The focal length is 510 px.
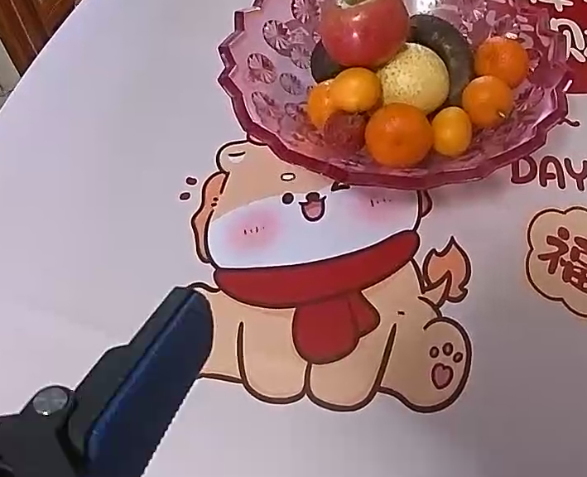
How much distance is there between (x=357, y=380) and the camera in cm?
31.7

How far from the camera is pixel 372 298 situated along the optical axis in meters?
0.342

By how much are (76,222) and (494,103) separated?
0.348 meters

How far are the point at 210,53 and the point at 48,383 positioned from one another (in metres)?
0.338

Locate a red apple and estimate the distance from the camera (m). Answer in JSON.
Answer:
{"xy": [364, 23], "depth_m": 0.320}

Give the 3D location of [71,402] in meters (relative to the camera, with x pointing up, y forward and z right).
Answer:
(-0.029, 0.081, -0.040)

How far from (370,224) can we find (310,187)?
0.056 m

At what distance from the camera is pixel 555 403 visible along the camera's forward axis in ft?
0.941

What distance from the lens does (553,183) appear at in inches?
14.26

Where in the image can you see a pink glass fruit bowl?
[266, 39]

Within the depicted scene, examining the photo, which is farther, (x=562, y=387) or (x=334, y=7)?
(x=334, y=7)

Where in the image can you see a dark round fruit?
(443,50)

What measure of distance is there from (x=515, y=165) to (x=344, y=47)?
0.550 feet

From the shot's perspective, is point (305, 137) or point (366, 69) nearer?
point (366, 69)

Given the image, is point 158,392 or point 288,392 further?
point 288,392

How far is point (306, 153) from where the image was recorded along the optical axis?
1.058 ft

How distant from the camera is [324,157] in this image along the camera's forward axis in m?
0.335

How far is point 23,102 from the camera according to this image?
1.602 ft

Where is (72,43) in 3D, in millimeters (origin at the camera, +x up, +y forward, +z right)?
(207, 524, -269)

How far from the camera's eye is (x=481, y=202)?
1.196ft
